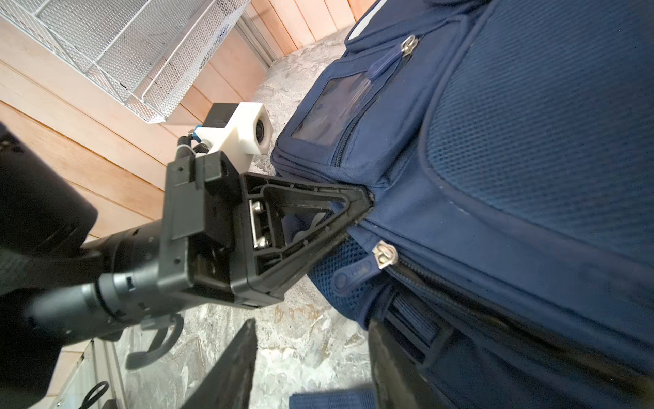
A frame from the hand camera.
closer one? point (575, 237) / point (298, 102) Answer: The nearer one is point (575, 237).
Which of the two, point (324, 21) or point (299, 388), is further from the camera? Answer: The more distant is point (324, 21).
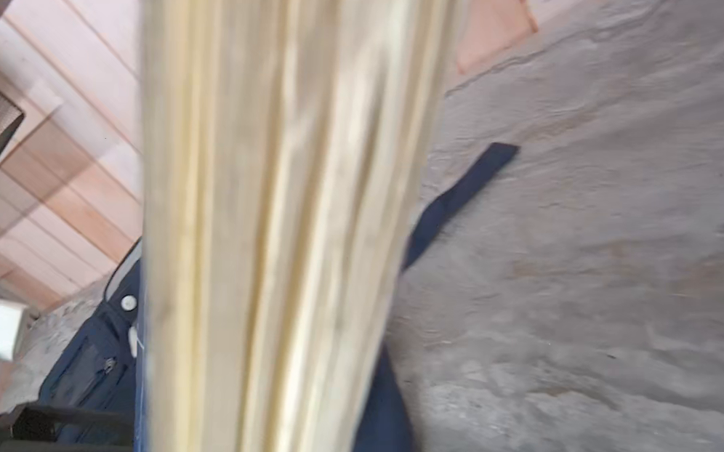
closer one? point (53, 305) / point (565, 203) Answer: The nearer one is point (565, 203).
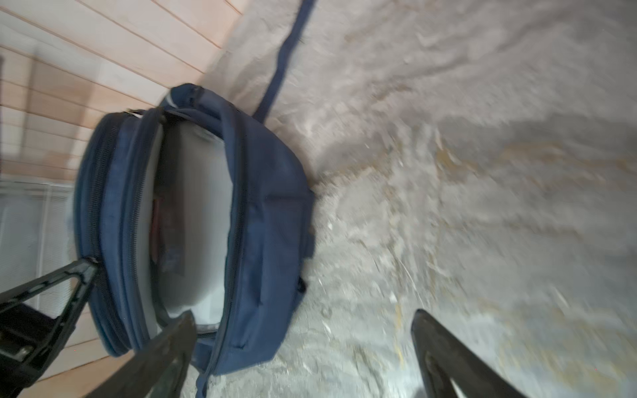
closer one? point (532, 89) / point (344, 111) Answer: The nearer one is point (532, 89).
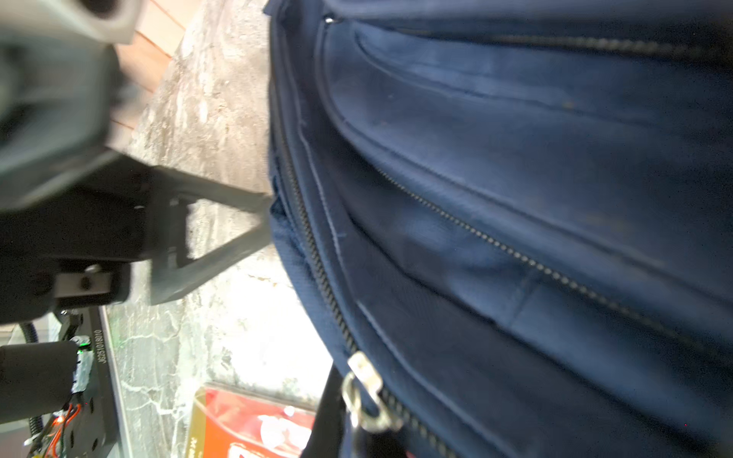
closer one? point (254, 393) / point (79, 260) Answer: The nearer one is point (79, 260).
